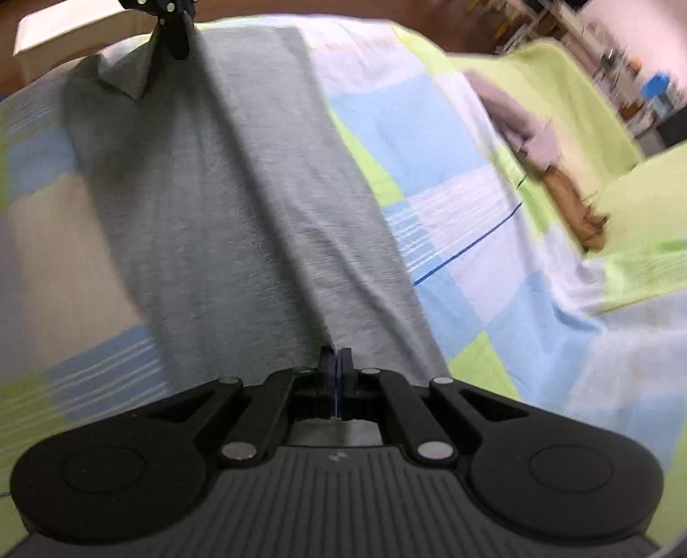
Operator: I'm trying to tell which is farther from the camera, the surface at column 65, row 141 or the surface at column 540, row 237.
(a) the surface at column 540, row 237
(b) the surface at column 65, row 141
Robot: a
Operator: Is the surface at column 473, row 41 at less than 70 cm from the camera?
(a) Yes
(b) No
Robot: b
Operator: What distance is the surface at column 520, row 174 from the camera at?
(a) 10.9 cm
(b) 38.3 cm
(c) 5.8 cm
(d) 20.4 cm
Robot: b
